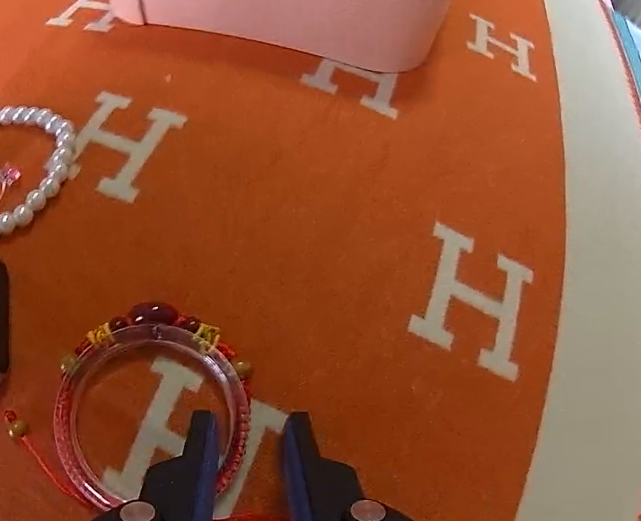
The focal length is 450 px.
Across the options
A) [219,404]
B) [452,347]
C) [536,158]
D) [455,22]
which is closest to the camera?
[219,404]

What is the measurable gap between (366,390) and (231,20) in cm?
17.2

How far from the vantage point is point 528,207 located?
0.179 m

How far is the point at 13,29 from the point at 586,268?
319 millimetres

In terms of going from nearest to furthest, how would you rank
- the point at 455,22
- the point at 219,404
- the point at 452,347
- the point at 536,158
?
the point at 219,404
the point at 452,347
the point at 536,158
the point at 455,22

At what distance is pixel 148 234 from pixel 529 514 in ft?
0.539

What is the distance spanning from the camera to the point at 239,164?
0.162 metres

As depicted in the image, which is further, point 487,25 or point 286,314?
point 487,25

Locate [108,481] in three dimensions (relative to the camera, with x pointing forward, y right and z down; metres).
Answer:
(0.108, -0.061, 0.064)

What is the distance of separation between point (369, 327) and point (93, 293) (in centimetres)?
9.1

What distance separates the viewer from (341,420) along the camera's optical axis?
12.9cm

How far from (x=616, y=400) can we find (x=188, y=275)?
0.175m

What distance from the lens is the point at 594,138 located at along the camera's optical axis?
0.214 meters

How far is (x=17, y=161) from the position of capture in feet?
0.489

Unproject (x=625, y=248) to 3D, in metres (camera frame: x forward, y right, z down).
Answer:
(0.184, 0.152, -0.011)

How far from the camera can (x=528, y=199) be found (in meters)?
0.181

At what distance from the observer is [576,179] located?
19.5 centimetres

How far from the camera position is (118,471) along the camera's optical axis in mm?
110

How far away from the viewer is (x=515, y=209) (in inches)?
6.97

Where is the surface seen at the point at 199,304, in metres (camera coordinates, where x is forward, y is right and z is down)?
(0.137, -0.038, 0.014)

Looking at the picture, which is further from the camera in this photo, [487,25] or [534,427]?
[487,25]

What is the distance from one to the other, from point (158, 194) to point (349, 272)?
0.073 m

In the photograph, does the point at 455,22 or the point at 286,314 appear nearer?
the point at 286,314
